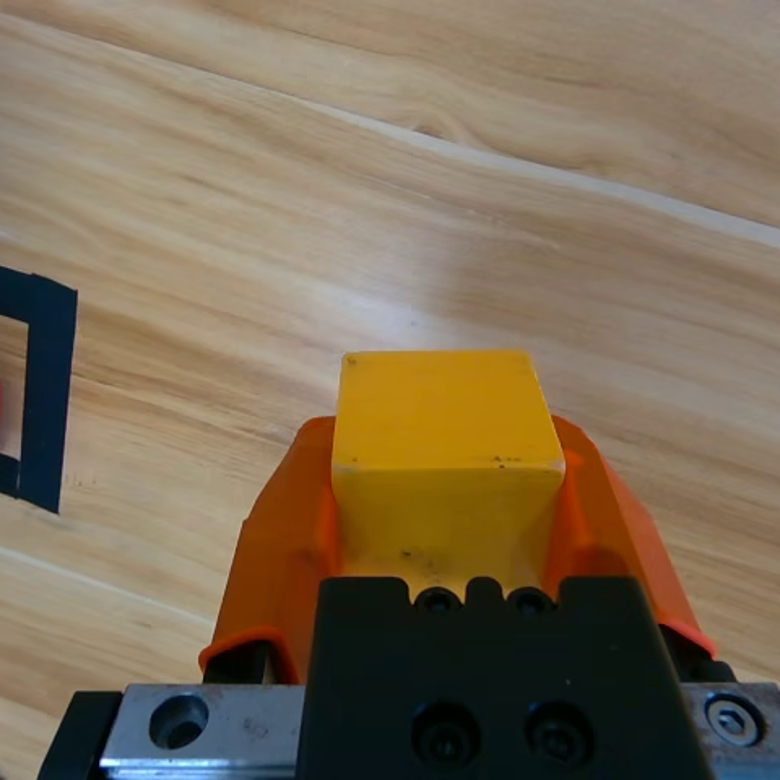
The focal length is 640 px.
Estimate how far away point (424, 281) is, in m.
0.220
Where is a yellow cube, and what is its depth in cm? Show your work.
Location: (449, 470)
Opposite edges: (332, 474), (562, 470)
Size in pixels = √((562 - 332)² + (474 - 470)²) = 230 px
Real size ≈ 4.2 cm
Distance = focal length × real size / size in pixels = 640 × 4.2 / 230 = 11.7 cm
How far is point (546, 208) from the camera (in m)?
0.206
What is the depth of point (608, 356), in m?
0.218
